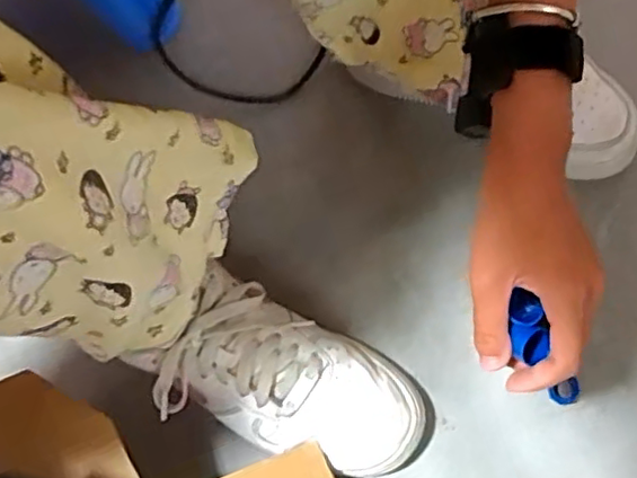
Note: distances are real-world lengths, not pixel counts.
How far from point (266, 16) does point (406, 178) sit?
0.192m

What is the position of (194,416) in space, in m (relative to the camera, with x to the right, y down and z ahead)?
(-0.090, 0.140, 0.540)

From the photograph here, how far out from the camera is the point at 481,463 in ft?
1.499

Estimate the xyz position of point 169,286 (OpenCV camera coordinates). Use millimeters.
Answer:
(-73, 28, 382)

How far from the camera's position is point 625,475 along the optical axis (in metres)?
0.428

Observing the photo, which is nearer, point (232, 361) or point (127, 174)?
point (127, 174)

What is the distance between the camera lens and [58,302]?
0.345m

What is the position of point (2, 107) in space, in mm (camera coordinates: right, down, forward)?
(-93, -38, 248)

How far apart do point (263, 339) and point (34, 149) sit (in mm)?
215

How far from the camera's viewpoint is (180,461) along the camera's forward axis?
52.9cm

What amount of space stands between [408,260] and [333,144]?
120 mm

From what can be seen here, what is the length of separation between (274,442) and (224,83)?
0.315 metres

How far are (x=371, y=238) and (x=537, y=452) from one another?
216mm

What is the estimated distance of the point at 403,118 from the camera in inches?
22.89

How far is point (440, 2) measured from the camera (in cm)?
42.9

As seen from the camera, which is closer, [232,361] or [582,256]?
[582,256]

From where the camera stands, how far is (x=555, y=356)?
1.065ft

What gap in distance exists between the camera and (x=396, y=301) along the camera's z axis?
1.717ft

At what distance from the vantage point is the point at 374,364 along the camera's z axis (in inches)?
18.43

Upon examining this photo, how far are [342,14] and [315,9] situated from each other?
1.8 cm
